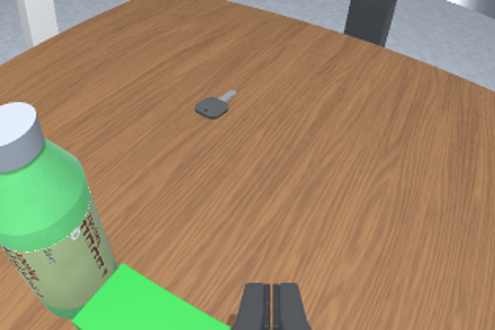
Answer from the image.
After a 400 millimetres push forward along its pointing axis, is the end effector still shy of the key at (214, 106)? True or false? false
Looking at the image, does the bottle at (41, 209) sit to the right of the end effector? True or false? false
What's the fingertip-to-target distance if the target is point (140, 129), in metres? 0.221 metres.
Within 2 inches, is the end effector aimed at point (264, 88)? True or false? false
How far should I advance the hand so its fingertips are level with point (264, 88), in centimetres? Something like 26.1 centimetres.
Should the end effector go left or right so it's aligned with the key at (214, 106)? From what I can see, left.
